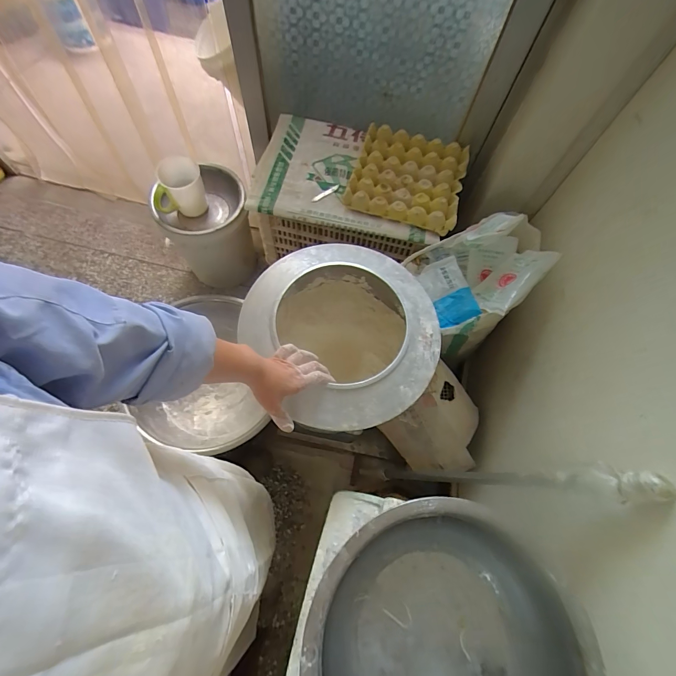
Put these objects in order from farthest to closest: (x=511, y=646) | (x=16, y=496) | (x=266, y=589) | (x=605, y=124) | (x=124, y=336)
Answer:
1. (x=266, y=589)
2. (x=605, y=124)
3. (x=511, y=646)
4. (x=124, y=336)
5. (x=16, y=496)

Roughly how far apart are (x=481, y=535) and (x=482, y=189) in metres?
0.944

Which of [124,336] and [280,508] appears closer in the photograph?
[124,336]

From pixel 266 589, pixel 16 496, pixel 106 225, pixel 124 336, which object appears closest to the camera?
pixel 16 496

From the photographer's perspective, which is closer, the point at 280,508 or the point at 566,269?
the point at 566,269

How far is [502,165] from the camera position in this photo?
956 mm

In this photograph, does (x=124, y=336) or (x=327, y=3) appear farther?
(x=327, y=3)

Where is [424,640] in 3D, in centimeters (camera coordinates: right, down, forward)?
(11.7, 41.1, 47.2)

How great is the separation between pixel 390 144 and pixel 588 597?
3.564 feet

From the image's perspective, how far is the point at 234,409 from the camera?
4.203ft

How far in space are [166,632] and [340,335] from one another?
64.1 centimetres

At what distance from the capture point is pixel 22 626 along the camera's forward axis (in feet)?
0.476

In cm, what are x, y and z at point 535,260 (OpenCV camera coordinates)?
(43.8, -17.3, 77.1)

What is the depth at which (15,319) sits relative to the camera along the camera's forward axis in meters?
0.207

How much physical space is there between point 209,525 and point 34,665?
25.8 centimetres

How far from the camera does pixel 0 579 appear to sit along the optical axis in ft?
0.461

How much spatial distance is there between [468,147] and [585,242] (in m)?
0.433

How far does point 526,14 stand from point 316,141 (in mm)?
557

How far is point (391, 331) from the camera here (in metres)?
0.800

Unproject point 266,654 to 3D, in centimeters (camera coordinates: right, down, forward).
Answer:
(-21.2, 94.3, 103.5)

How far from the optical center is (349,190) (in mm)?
923

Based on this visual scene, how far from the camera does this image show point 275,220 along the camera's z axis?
993 millimetres

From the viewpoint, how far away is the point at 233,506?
52.4cm
